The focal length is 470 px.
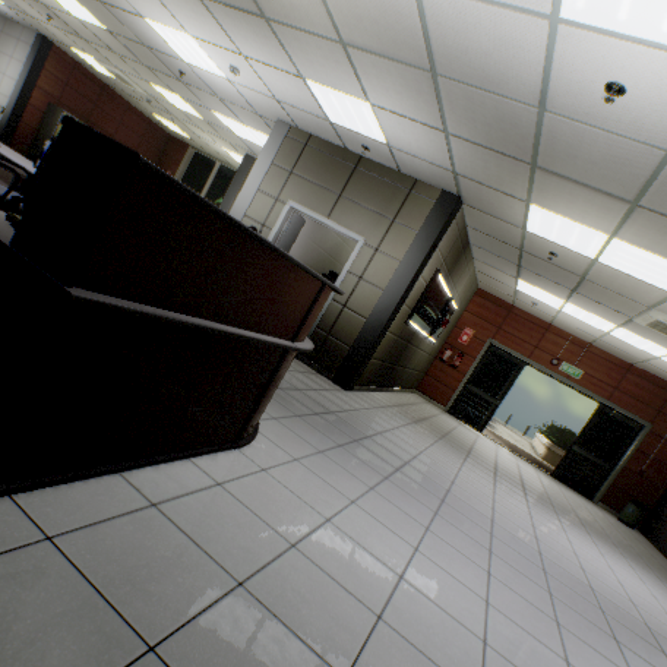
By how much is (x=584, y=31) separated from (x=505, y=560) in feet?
12.2

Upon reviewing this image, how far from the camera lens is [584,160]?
441 cm

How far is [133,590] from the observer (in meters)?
1.43

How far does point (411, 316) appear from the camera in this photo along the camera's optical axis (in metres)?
8.11

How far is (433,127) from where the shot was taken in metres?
5.42

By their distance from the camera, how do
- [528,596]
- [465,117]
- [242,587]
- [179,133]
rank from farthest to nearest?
[179,133], [465,117], [528,596], [242,587]

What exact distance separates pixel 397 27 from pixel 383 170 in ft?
11.2

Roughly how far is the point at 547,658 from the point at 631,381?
10646 mm

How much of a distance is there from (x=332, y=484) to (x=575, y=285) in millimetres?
6572

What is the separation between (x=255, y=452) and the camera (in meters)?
3.02

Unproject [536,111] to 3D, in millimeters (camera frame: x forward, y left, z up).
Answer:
(4119, -1670, 1820)

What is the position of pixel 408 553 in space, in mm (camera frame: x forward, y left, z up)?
(2841, -463, -1375)

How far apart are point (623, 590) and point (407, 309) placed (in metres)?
4.65

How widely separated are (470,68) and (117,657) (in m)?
4.49

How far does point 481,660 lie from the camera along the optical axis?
2153 millimetres

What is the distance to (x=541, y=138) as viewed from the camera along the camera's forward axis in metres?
4.44

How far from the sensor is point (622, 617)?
156 inches

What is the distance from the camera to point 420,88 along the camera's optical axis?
476 cm

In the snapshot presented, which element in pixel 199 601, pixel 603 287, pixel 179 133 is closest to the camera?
pixel 199 601

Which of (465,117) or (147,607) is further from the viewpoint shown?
(465,117)

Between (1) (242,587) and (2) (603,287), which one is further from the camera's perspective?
(2) (603,287)

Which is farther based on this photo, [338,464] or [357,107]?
[357,107]

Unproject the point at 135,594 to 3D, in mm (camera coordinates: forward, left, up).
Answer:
(1415, 637, -839)
